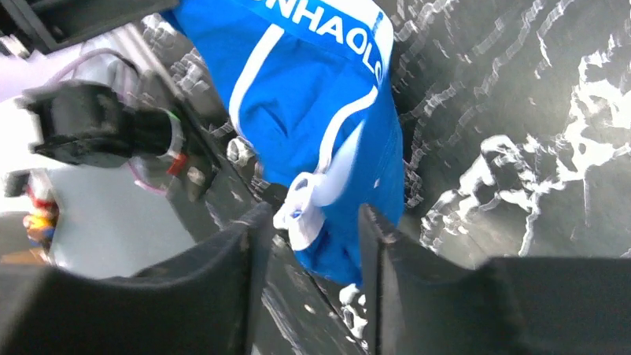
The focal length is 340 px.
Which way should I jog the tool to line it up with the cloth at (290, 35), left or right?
left
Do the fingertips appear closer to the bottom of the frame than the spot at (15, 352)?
no
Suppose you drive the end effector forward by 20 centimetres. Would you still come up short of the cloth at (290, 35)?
no
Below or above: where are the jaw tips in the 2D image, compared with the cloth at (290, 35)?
below
